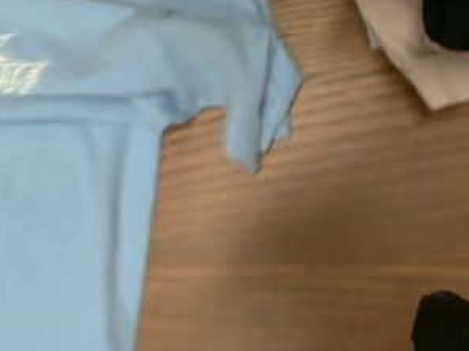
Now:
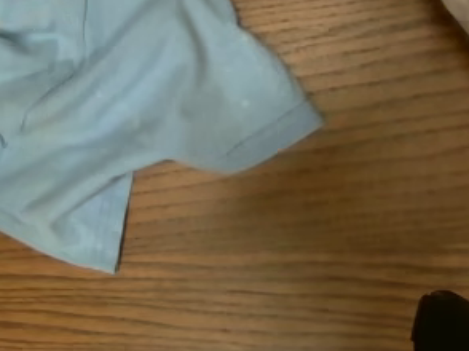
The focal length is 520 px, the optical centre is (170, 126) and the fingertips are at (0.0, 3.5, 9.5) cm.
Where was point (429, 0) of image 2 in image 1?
[378, 54]
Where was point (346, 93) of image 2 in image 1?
[315, 129]
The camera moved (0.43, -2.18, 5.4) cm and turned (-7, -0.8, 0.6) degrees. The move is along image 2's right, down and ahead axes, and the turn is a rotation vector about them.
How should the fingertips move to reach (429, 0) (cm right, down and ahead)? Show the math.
Match in image 1: (378, 54)
Lens distortion: small
Without the rotation = (378, 54) rotated by (7, 0.8, -0.6) degrees = (391, -15)
Shift in x = 391 - 429 = -38 px
Pixels from centre = 391 - 170 = 221 px
Depth = (focal length * move right - pixels from centre * move ahead) / shift = (520 * 0.43 - 221 * 5.4) / (-38) = (223.6 - 1193.4) / (-38) = -969.8 / (-38) = 25.5 cm
Right of the camera ~ 12.9 cm
Down from the camera ~ -6.2 cm
Offset = (right, down, depth) - fingertips = (12.9, -6.2, 25.5) - (0.0, 3.5, 9.5) = (12.9, -9.7, 16.0) cm
Would closing now pinch that exact spot? no
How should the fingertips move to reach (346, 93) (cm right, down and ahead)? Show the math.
Match in image 1: (315, 129)
Lens distortion: small
Without the rotation = (315, 129) rotated by (7, 0.8, -0.6) degrees = (324, 63)
Shift in y = 63 - 93 = -30 px
Pixels from centre = 63 - 126 = -63 px
Depth = (focal length * move down - pixels from centre * move ahead) / shift = (520 * (-2.18) - (-63) * 5.4) / (-30) = (-1133.6 - (-340.2)) / (-30) = -793.4 / (-30) = 26.4 cm
Right of the camera = (x - centre x) * depth / focal length = (346 - 170) * 26.4 / 520 = 8.9 cm
Down from the camera = (y - centre y) * depth / focal length = (93 - 126) * 26.4 / 520 = -1.7 cm
Offset = (right, down, depth) - fingertips = (8.9, -1.7, 26.4) - (0.0, 3.5, 9.5) = (8.9, -5.2, 16.9) cm
Would closing now pinch that exact spot? no
